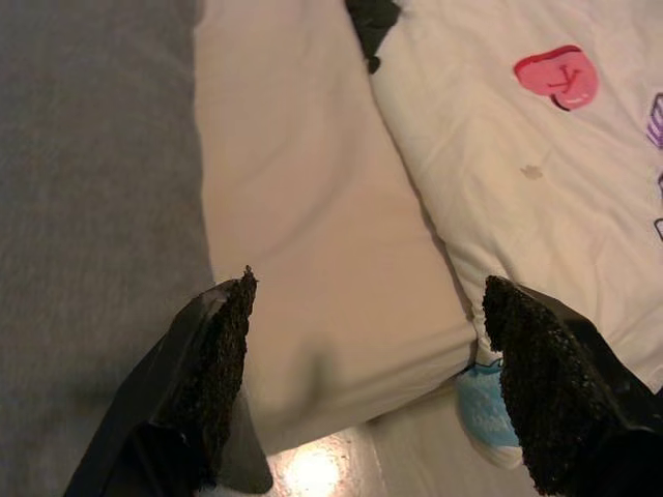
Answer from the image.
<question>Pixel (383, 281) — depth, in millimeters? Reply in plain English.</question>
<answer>The depth is 316 millimetres.</answer>
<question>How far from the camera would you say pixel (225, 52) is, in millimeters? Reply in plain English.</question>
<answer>The camera is 377 millimetres from pixel (225, 52).</answer>
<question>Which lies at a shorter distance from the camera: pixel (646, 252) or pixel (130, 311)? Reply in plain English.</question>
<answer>I'd say pixel (130, 311).</answer>
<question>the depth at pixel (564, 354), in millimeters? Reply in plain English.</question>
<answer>It's roughly 77 millimetres from the lens.</answer>
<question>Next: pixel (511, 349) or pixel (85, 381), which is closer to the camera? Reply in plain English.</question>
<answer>Closer: pixel (511, 349)</answer>
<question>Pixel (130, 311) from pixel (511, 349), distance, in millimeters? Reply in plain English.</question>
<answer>The distance is about 148 millimetres.</answer>
